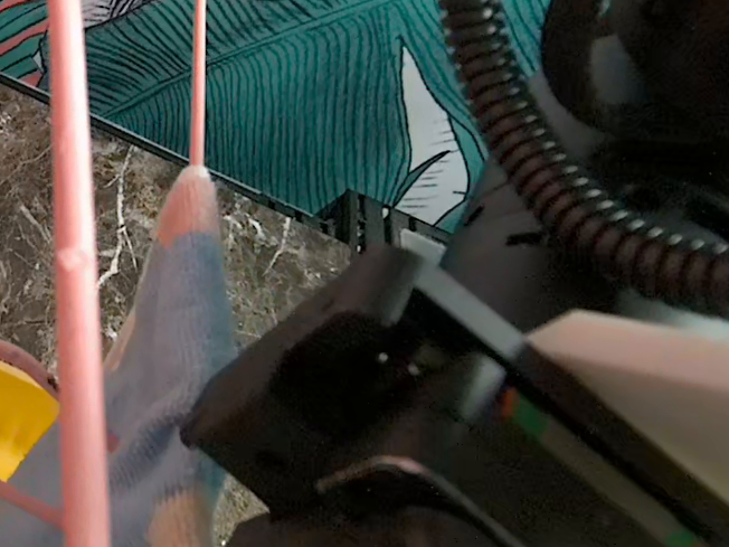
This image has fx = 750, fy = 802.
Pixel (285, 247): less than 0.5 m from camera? no
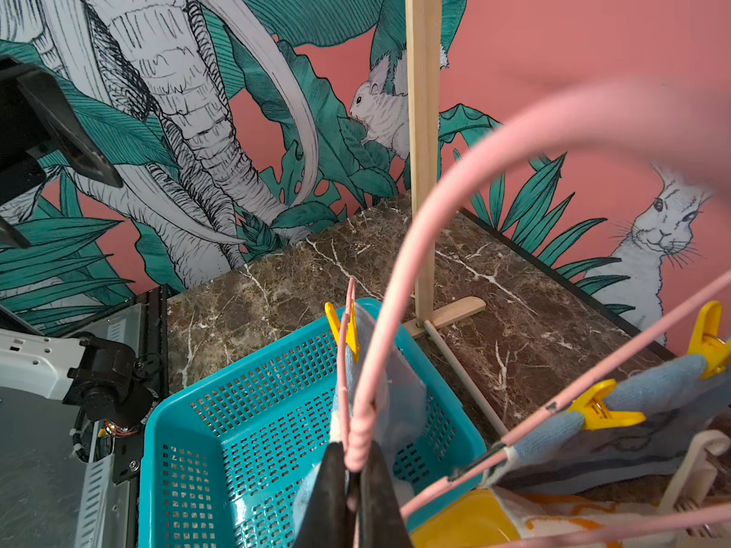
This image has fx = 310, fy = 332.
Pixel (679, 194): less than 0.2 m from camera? no
